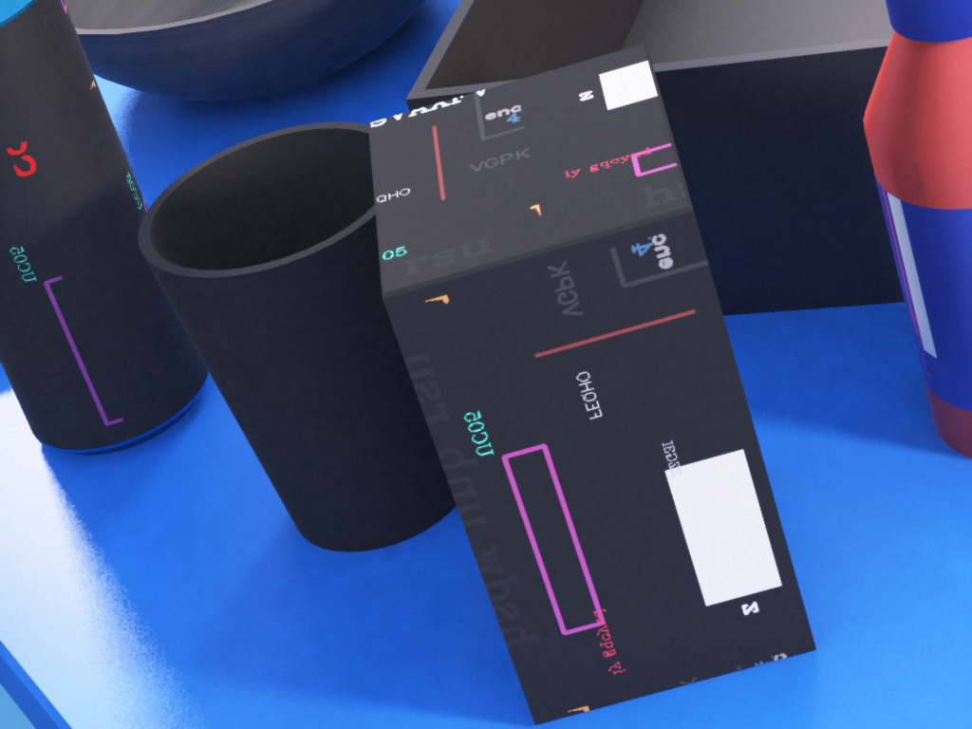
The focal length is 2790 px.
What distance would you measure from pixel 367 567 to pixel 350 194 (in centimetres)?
9.3

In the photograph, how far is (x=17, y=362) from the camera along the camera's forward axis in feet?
2.46

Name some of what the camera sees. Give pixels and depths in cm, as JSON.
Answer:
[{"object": "cup", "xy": [302, 329], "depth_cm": 64.9}]

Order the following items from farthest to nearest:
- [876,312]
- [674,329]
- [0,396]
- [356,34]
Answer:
1. [356,34]
2. [0,396]
3. [876,312]
4. [674,329]

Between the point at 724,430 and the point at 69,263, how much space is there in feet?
0.72

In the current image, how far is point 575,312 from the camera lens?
565mm

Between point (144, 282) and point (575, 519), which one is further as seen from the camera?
point (144, 282)

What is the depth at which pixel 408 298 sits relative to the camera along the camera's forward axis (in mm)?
560

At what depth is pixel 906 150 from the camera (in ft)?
2.01

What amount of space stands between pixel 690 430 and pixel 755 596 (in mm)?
47

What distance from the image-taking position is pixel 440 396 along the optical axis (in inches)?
22.55

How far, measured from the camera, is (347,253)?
2.109 feet

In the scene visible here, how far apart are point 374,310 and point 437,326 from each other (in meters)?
0.09

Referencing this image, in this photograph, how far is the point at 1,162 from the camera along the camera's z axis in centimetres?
71.2

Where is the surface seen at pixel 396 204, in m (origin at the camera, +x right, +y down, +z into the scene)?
(-0.019, -0.034, 0.588)

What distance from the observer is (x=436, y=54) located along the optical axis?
0.74 metres

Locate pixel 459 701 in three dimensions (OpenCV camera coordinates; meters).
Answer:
(-0.006, 0.077, 0.636)

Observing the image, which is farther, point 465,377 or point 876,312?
point 876,312
